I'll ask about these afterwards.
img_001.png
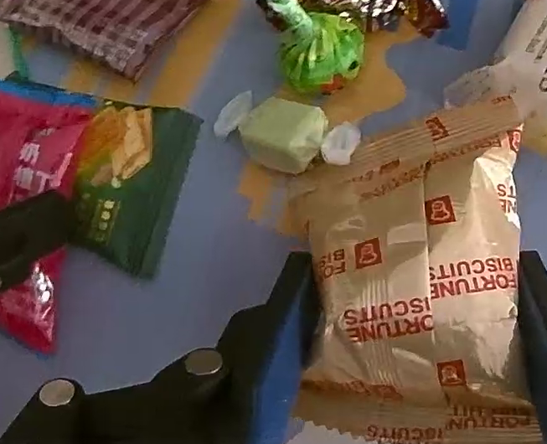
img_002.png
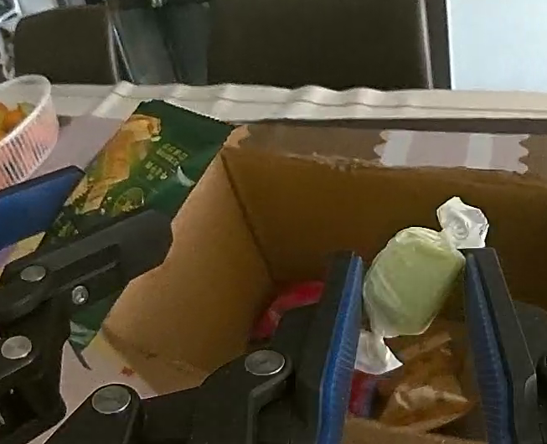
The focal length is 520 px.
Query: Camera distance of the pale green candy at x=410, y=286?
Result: Around 114 millimetres.
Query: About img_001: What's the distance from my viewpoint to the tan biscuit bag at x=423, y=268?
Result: Around 97 millimetres.
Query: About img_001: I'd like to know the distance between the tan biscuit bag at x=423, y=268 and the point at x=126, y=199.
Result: Around 94 millimetres.
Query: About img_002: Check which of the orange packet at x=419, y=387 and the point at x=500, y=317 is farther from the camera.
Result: The orange packet at x=419, y=387.
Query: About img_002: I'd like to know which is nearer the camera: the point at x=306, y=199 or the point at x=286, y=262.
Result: The point at x=306, y=199.
